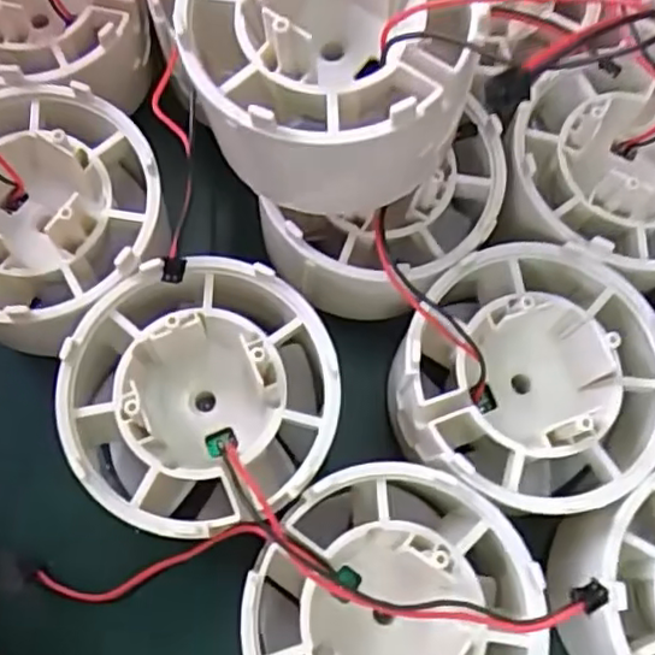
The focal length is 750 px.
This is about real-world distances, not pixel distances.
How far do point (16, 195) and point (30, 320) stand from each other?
36 millimetres

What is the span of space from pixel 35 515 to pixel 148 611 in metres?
0.032

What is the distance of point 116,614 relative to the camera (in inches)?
6.47

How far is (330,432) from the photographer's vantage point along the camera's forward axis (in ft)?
0.466

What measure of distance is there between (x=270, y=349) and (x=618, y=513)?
0.070 metres

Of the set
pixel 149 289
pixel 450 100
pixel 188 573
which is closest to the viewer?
pixel 450 100

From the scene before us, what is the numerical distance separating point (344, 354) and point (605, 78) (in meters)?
0.085

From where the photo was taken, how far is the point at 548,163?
0.166 meters

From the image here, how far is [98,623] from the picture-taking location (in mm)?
164

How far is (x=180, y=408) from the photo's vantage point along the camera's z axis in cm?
15.0

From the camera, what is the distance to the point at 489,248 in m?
0.151

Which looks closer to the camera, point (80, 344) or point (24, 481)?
point (80, 344)

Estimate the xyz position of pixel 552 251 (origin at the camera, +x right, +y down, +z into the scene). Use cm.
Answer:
(4.5, -1.5, 15.2)

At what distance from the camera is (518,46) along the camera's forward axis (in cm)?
17.1

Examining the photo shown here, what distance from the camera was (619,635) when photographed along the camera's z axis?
0.133 meters

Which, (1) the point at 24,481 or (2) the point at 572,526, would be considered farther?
(1) the point at 24,481

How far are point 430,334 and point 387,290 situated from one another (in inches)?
0.49

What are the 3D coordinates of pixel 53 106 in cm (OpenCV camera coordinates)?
(-5.8, -4.7, 15.5)

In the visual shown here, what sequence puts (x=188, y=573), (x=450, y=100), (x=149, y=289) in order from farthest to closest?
(x=188, y=573)
(x=149, y=289)
(x=450, y=100)

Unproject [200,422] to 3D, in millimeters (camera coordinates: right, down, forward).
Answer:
(-25, 19, 151)

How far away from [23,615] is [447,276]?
0.114 meters

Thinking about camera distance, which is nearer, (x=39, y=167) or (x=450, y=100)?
(x=450, y=100)

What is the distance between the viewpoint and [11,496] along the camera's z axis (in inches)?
6.53
